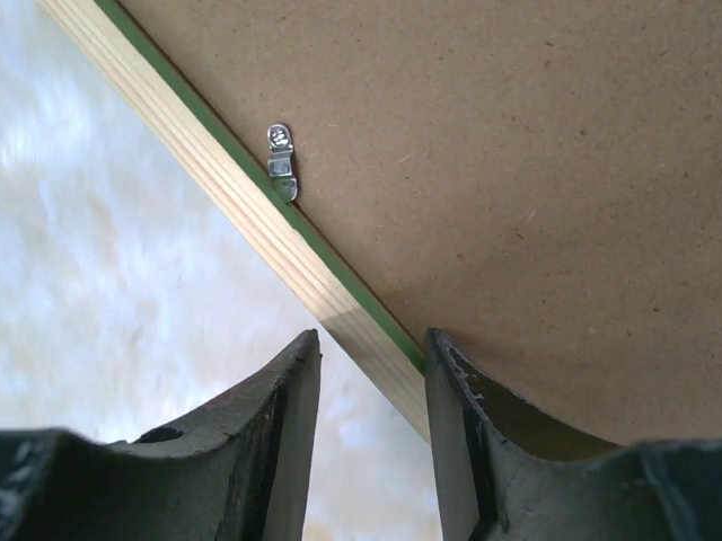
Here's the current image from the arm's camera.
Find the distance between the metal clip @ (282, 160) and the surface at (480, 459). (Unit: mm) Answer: ~110 mm
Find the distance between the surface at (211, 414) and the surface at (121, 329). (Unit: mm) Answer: ~139 mm
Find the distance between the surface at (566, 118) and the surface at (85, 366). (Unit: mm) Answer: ~214 mm
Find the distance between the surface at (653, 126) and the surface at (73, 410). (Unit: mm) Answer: ~253 mm
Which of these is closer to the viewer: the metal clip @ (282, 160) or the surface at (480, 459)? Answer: the surface at (480, 459)
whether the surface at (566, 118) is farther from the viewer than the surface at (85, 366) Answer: no
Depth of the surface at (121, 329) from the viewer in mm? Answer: ~204 mm
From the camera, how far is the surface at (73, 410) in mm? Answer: ~228 mm
